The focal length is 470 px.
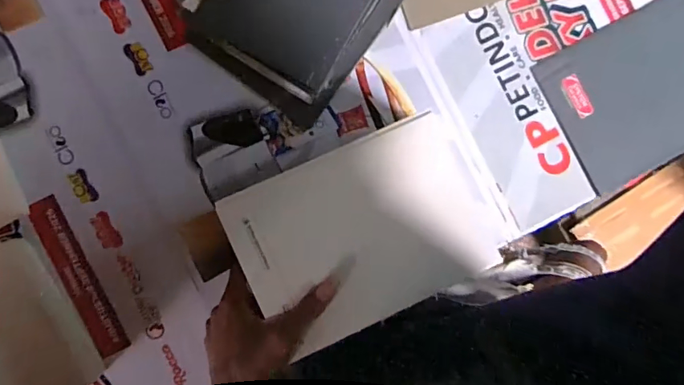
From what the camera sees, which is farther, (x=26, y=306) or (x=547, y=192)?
(x=547, y=192)

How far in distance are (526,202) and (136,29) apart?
17.83 inches

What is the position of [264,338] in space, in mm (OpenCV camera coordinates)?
(-68, 128, 408)

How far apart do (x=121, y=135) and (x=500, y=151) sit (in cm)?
40.1

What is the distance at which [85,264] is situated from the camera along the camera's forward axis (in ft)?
1.56

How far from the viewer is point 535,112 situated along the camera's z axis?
19.87 inches

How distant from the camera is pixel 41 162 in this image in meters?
0.47

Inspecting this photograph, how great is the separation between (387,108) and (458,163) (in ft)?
0.32

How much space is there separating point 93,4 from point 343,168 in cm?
31.5

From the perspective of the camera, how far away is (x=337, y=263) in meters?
0.42

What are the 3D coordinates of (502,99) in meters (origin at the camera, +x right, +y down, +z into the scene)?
(0.173, -0.101, 0.503)

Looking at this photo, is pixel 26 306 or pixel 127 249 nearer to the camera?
pixel 26 306

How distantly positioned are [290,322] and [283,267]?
0.160 feet

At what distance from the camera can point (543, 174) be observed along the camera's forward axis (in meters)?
0.51

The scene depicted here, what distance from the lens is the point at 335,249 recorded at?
42.2cm

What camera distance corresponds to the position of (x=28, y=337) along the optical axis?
1.372 ft

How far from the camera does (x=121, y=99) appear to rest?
48.2cm

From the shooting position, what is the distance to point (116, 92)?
482mm

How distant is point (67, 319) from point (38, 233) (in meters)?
0.09

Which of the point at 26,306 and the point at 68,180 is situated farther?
the point at 68,180

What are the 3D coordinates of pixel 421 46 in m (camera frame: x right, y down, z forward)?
(0.086, -0.157, 0.501)
